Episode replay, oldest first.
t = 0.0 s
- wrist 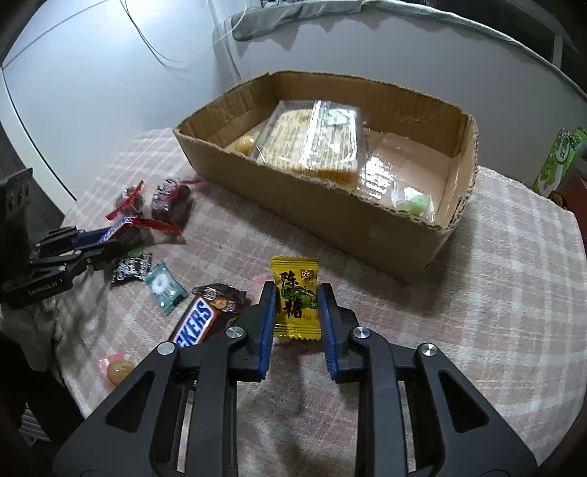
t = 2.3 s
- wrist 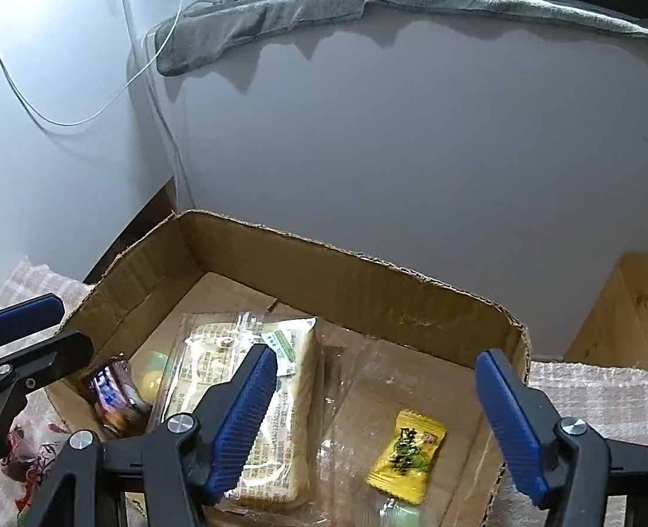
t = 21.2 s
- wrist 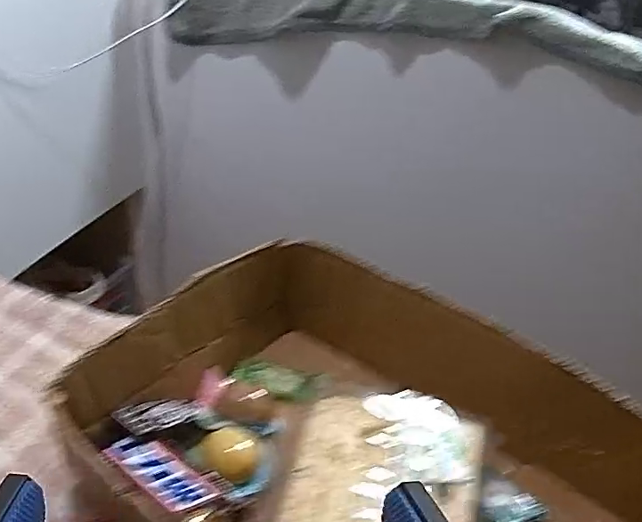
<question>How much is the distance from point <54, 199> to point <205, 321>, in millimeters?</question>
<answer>about 446mm</answer>
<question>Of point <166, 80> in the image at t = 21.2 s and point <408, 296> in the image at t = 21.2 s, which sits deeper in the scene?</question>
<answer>point <166, 80> in the image at t = 21.2 s</answer>
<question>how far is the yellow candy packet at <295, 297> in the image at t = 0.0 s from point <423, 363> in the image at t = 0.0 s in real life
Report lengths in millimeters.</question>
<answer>about 80mm</answer>
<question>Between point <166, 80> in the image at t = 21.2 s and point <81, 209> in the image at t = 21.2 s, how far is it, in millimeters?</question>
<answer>about 210mm</answer>
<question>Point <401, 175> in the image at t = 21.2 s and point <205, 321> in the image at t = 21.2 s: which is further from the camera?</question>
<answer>point <401, 175> in the image at t = 21.2 s</answer>
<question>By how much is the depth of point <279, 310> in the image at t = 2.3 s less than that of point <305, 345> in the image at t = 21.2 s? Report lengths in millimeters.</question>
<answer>57mm</answer>
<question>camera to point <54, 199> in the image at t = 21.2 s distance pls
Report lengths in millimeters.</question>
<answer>about 616mm</answer>
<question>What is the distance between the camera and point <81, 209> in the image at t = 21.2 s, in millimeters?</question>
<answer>about 673mm</answer>
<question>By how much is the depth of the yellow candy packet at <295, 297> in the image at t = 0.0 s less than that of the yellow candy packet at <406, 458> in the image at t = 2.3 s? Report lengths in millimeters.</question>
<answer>39mm</answer>
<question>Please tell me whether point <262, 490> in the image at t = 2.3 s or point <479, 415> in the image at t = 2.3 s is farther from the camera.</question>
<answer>point <479, 415> in the image at t = 2.3 s</answer>
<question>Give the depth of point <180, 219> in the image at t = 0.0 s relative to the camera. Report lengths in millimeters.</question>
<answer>about 202mm</answer>
